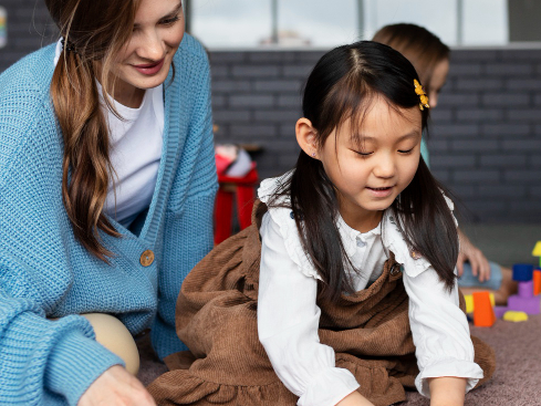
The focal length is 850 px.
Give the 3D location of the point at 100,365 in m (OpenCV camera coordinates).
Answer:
(-0.21, 0.20, 1.07)

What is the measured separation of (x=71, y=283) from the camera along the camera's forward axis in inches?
51.6

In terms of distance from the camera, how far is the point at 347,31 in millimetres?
4845

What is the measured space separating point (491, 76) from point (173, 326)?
346cm

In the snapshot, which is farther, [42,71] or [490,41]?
[490,41]

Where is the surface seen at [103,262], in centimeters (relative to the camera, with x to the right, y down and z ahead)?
(-27, 10, 141)

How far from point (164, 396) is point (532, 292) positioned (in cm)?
142

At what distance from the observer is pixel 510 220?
4.69 m

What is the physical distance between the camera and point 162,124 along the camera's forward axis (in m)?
1.53

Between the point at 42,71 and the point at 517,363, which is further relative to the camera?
the point at 517,363

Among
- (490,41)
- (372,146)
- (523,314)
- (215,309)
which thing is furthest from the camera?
(490,41)

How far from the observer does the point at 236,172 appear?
2.92 meters

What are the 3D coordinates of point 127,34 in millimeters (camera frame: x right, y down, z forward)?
(-208, -247, 1255)

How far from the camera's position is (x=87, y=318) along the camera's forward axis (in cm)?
137

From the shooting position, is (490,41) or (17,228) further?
(490,41)

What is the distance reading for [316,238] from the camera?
4.19 feet

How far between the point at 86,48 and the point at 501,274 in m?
1.55

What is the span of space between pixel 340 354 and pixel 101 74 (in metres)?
0.60

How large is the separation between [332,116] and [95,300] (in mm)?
495

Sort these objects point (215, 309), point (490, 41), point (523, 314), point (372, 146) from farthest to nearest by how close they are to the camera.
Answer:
point (490, 41), point (523, 314), point (215, 309), point (372, 146)

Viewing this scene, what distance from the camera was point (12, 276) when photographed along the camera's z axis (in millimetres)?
1202

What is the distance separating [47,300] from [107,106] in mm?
330

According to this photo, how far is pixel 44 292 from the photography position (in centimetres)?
124
